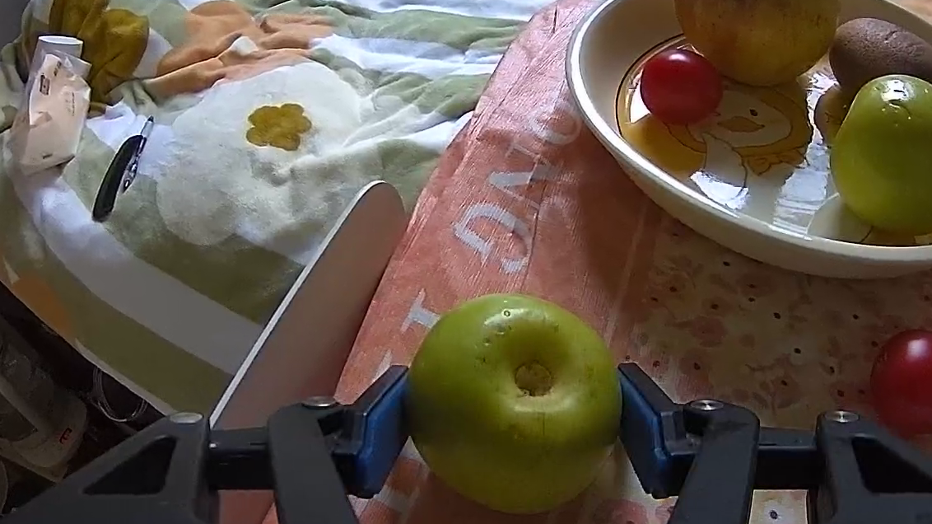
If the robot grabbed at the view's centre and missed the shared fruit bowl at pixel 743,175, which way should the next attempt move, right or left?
right
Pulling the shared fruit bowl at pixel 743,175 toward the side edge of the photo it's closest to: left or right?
right
